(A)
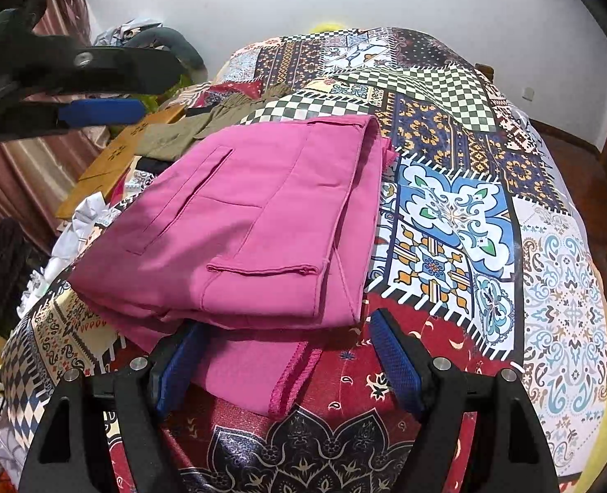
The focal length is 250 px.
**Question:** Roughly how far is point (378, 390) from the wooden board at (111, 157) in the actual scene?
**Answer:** 0.940 metres

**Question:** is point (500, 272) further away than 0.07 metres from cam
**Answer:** yep

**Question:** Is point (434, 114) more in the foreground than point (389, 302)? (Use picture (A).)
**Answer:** nope

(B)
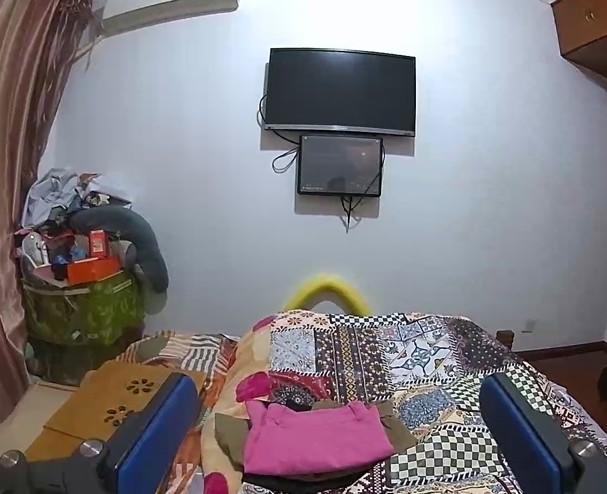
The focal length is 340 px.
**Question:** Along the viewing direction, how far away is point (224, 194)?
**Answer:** 1.702 metres

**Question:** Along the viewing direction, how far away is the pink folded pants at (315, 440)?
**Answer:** 0.522 metres

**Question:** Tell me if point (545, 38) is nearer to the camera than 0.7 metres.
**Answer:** nope

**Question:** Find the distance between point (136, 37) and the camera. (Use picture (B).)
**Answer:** 1.587 metres

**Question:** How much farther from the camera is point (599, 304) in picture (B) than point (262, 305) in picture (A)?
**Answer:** 1.639 metres

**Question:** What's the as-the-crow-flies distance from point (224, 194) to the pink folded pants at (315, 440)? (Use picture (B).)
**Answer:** 1.390 metres

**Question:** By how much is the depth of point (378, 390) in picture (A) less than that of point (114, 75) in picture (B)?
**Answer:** 1.525 metres

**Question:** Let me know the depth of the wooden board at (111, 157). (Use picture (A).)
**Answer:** 0.638 metres

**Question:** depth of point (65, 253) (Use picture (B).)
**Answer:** 1.421 metres

